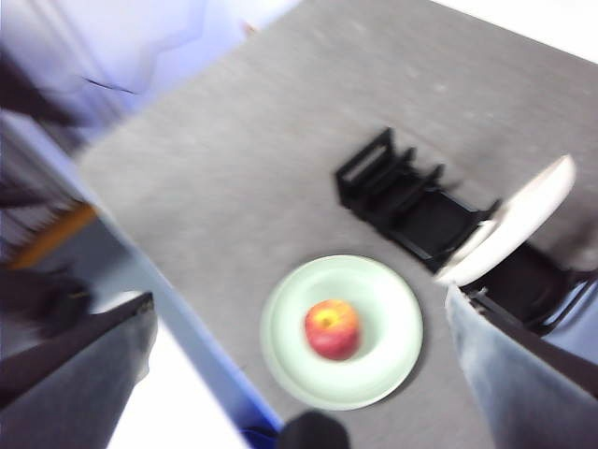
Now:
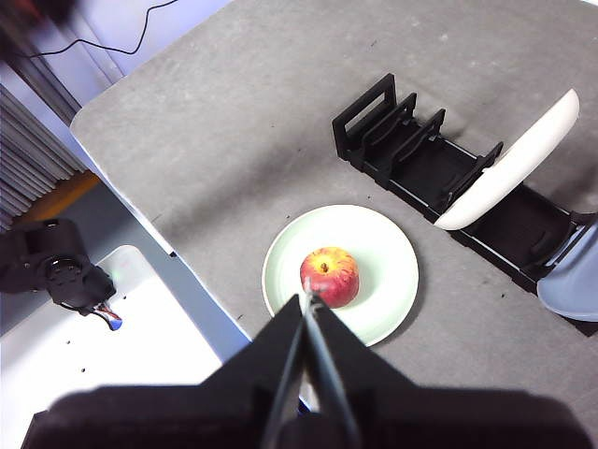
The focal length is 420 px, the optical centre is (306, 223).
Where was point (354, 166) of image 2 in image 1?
[356, 213]
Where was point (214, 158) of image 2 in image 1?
[217, 204]
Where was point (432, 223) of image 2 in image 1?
[432, 277]
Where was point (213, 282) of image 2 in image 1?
[216, 332]
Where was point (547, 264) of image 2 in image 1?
[547, 321]
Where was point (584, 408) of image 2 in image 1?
out of view
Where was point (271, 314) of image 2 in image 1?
[274, 366]
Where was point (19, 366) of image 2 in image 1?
hidden
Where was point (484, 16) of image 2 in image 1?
[480, 68]
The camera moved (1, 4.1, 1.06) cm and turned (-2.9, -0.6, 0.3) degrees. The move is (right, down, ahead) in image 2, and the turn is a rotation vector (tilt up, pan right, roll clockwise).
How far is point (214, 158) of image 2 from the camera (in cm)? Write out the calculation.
Match in image 1: (217, 204)
Lens distortion: small
Without the rotation = (217, 204) rotated by (2.9, 0.6, -0.3) degrees = (221, 183)
Shift in y = 183 - 158 = 25 px
Pixels from centre = 183 - 223 = -40 px
Depth = (focal length · move down - pixels from centre · move ahead) / shift = (420 · 4.1 - (-40) · 1.06) / 25 = (1722 - (-42.4)) / 25 = 1764.4 / 25 = 70.6 cm
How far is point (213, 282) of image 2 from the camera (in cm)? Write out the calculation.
Match in image 1: (216, 332)
Lens distortion: small
Without the rotation = (216, 332) rotated by (2.9, 0.6, -0.3) degrees = (222, 310)
Shift in y = 310 - 282 = 28 px
Pixels from centre = 310 - 223 = 87 px
Depth = (focal length · move down - pixels from centre · move ahead) / shift = (420 · 4.1 - 87 · 1.06) / 28 = (1722 - 92.22) / 28 = 1629.78 / 28 = 58.2 cm
